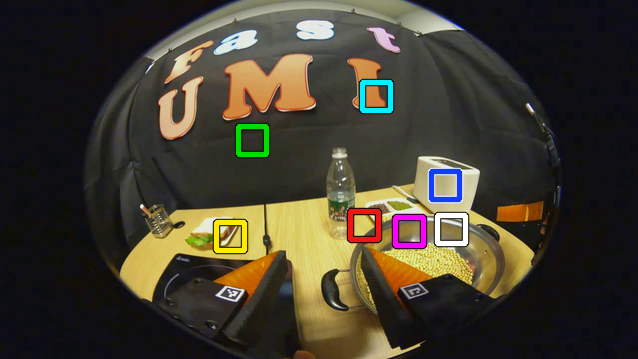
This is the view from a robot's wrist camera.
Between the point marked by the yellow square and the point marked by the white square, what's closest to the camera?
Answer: The point marked by the white square is in front.
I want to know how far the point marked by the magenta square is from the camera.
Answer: Close to 27.7 cm.
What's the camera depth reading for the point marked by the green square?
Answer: 53.1 cm.
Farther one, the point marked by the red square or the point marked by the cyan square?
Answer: The more distant is the point marked by the cyan square.
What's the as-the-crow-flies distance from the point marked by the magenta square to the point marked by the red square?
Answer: My estimate is 12.3 cm.
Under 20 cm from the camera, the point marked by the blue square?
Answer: no
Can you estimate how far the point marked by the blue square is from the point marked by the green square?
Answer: roughly 63.0 cm
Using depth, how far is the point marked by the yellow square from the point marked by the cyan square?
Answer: Just about 76.8 cm.
